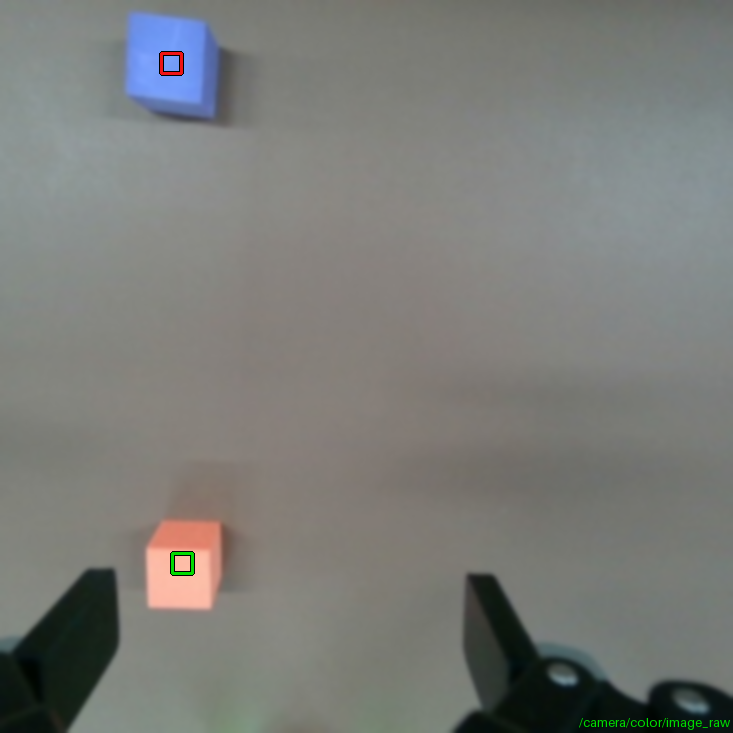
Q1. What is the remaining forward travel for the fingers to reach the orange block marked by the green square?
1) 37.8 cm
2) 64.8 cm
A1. 1) 37.8 cm

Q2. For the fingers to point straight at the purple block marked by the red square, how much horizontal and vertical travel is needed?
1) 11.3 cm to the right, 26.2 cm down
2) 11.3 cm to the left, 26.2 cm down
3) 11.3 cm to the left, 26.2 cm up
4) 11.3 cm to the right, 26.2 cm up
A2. 3) 11.3 cm to the left, 26.2 cm up

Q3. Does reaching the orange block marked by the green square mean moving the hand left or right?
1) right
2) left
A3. 2) left

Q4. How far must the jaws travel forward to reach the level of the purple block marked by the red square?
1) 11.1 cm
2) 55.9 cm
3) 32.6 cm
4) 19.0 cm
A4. 3) 32.6 cm

